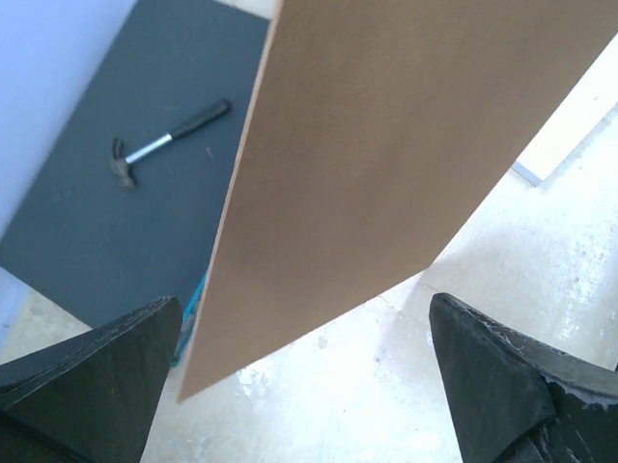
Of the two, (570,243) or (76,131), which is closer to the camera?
(570,243)

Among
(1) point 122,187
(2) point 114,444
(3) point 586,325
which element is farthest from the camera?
(1) point 122,187

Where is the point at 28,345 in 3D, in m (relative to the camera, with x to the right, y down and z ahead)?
(-0.383, 0.157, 0.577)

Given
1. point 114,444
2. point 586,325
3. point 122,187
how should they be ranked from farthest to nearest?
point 122,187 > point 586,325 > point 114,444

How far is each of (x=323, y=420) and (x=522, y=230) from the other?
0.31 metres

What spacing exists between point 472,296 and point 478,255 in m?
0.05

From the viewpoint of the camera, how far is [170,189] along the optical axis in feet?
1.69

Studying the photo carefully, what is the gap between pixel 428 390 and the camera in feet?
1.47

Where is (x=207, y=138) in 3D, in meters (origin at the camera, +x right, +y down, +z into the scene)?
(-0.124, -0.114, 0.514)

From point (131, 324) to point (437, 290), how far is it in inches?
15.85

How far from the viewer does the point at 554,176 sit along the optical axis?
45.5 centimetres

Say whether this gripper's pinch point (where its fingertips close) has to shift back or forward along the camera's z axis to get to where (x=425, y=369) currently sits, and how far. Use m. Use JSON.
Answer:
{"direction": "forward", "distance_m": 0.305}

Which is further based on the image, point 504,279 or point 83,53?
point 83,53

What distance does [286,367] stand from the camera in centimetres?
48.9

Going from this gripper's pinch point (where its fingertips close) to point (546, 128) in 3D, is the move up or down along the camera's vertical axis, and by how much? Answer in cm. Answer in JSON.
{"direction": "up", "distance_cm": 14.1}

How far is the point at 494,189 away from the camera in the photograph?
469mm

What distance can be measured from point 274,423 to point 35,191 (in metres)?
0.43

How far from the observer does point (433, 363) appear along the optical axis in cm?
45.2

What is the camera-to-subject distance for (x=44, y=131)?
55.9 centimetres

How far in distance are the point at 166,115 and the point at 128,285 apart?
216mm

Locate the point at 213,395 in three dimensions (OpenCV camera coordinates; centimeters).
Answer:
(-11.5, 19.9, 50.3)

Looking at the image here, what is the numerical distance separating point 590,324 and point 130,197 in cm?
54.8

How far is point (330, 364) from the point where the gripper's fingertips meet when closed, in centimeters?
35.5

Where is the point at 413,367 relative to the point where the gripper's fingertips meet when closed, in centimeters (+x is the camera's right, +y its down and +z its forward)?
(11.8, 12.6, 30.8)

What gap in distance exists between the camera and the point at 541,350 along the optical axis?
91 mm

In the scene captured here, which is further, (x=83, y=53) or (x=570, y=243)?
(x=83, y=53)

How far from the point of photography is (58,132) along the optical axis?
0.58m
